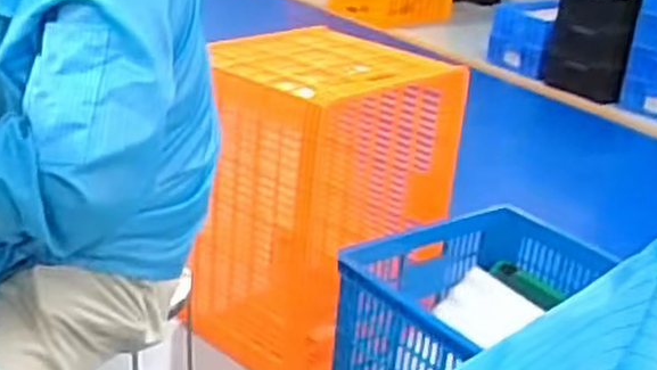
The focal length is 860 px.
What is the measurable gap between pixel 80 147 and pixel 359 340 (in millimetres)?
789

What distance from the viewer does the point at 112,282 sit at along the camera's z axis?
104.3 cm

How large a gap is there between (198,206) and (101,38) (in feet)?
1.05

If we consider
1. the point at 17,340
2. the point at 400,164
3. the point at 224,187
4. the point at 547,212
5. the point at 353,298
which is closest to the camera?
the point at 17,340

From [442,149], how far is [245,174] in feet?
1.42

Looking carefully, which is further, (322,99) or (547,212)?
(547,212)

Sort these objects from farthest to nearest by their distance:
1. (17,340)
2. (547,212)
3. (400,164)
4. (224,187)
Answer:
(547,212) > (400,164) > (224,187) > (17,340)

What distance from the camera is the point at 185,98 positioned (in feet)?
3.28

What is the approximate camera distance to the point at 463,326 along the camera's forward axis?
1.59 meters

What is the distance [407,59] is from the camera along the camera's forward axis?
1693 millimetres

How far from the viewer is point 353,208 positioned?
6.572 ft

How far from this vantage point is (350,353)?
1.50m

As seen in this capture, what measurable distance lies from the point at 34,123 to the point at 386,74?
3.023ft

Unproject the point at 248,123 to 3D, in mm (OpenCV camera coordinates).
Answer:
(-147, -114, 1590)

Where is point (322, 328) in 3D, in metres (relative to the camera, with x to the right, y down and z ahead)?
(-0.012, 0.314, 1.869)

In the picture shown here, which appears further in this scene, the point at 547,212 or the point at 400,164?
the point at 547,212

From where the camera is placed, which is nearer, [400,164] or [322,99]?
[322,99]

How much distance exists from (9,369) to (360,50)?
3.476 feet

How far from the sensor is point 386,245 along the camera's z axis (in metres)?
1.52

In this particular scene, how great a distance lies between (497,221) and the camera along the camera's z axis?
1702mm

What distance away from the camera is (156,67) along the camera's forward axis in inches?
33.38

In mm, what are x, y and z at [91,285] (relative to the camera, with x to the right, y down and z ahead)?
(-277, 117, 998)

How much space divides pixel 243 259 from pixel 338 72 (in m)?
0.42
